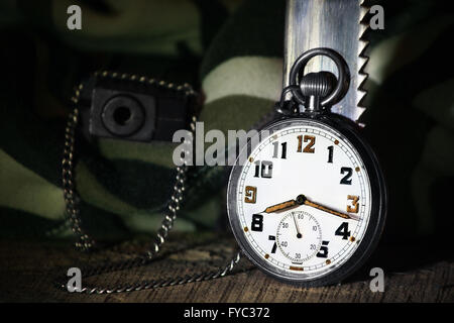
the pocket watch distance from lens: 24.9cm
pixel (323, 217) vs pixel (428, 199) nearer: Pixel (323, 217)
the small seconds subdial depth value: 25.0cm
3D distance between the pocket watch @ (308, 186) and the metal watch chain @ (166, 216): 5.9cm
